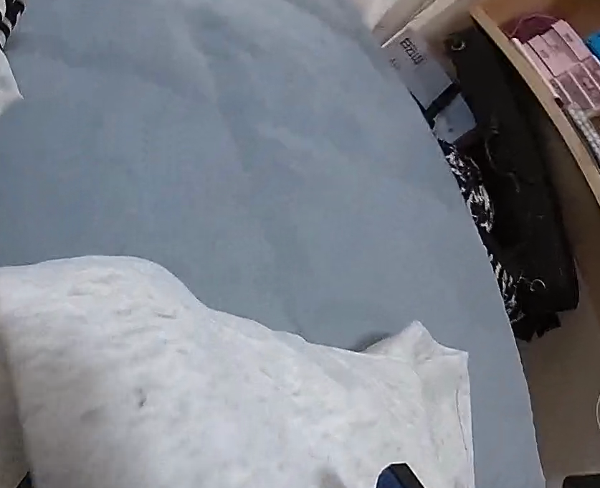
Which of the two, the spot at [175, 224] or the spot at [287, 277], is further from the camera?
=> Looks like the spot at [287, 277].
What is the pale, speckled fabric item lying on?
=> A bed with a blue-grey sheet
Where along the depth axis is the spot at [244, 163], counting from the camera?
=> About 395 mm.
please estimate depth for the blue bed @ [188, 102]
=> 381 mm.
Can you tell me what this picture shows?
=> A pale, speckled piece of fabric lies spread on a blue-grey bed, with dark items and a wooden shelf holding pink boxes off to the right.
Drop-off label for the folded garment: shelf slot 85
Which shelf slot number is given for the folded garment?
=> The folded garment should go in shelf slot 85.
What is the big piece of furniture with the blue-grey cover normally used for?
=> Sleeping or resting
